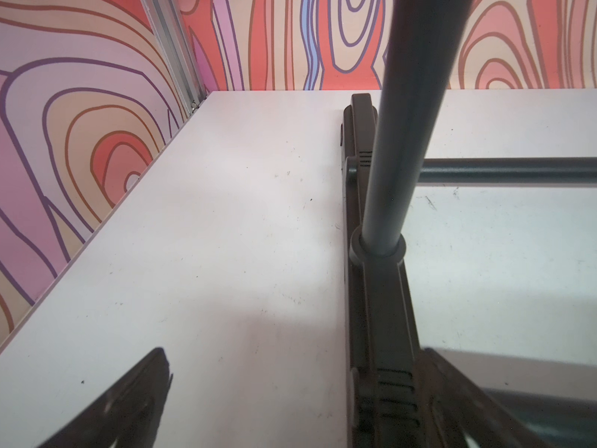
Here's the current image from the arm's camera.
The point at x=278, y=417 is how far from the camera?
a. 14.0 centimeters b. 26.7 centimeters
a
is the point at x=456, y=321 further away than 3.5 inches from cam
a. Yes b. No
a
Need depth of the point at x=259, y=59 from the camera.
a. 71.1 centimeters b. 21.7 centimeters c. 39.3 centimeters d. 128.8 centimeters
c
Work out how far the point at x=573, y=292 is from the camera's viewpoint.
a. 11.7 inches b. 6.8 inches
b
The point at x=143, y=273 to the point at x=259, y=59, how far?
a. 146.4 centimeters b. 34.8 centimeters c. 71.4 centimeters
b
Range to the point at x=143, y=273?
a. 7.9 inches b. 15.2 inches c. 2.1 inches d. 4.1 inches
a
